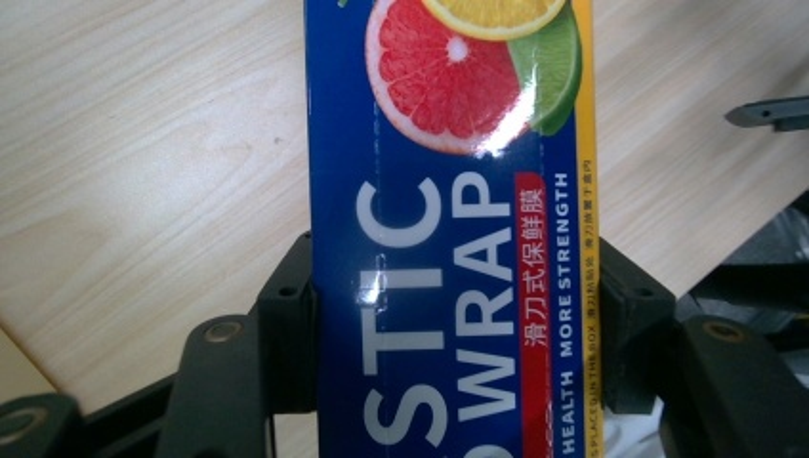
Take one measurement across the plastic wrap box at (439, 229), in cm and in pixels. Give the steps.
Real size ~ 5.5 cm
Endpoints: (312, 233), (598, 224)
Size in pixels = sqrt((598 - 312)**2 + (233 - 224)**2) = 286 px
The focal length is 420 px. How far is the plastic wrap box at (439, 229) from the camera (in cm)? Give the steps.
Distance = focal length * real size / size in pixels = 420 * 5.5 / 286 = 8.1 cm
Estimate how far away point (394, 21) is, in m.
0.08
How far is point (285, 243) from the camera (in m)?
0.22
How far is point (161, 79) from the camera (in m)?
0.20
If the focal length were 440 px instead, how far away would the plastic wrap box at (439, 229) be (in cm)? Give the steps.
Distance = focal length * real size / size in pixels = 440 * 5.5 / 286 = 8.5 cm
